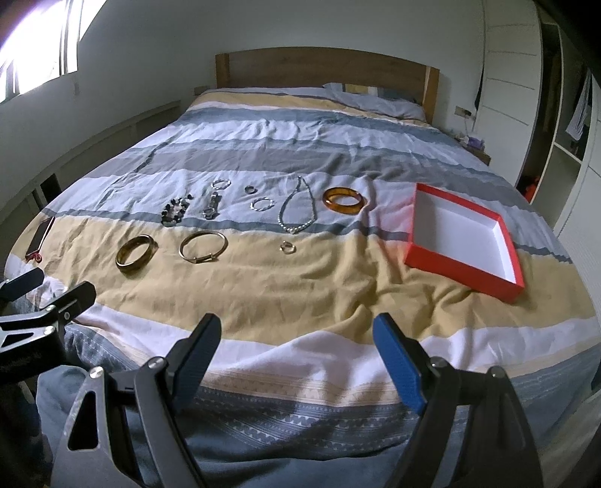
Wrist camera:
Answer this for the image: the point at (308, 279) closer to the camera than the point at (185, 203)? Return a boolean.
=> true
Need the camera-distance difference: the point at (250, 58) minus the point at (152, 353). Measure in cm. Write numbers in words.
=> one hundred seventeen centimetres
How big is the depth gap between the point at (300, 203) and the point at (227, 265)? Measure in cm. Write numbers in words.
=> eleven centimetres
How far from the point at (152, 353) is the point at (300, 203)? Measure in cm. Write numbers in words.
=> thirty-one centimetres
I'd like the distance from the camera to the point at (334, 251). Measure in cm. Write numbers in words.
=> thirty centimetres
How far is the point at (185, 203) located from the point at (250, 58)? Measure in cm. Write numbers in words.
=> one hundred seventy-eight centimetres
